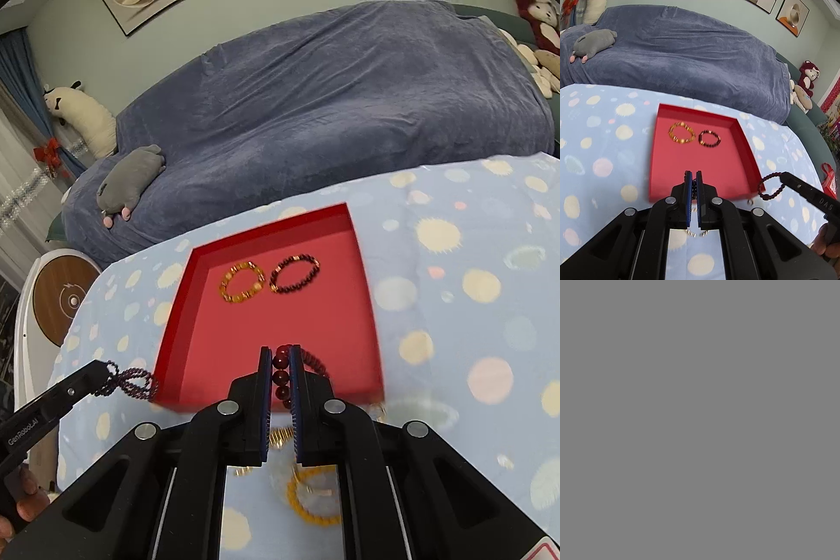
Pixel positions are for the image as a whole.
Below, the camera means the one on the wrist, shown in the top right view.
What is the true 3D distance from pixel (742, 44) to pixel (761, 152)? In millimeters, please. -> 1276
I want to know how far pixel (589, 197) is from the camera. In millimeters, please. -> 166
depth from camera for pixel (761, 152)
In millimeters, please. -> 423
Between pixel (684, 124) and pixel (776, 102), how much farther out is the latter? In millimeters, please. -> 711
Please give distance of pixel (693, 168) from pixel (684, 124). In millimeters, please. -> 132
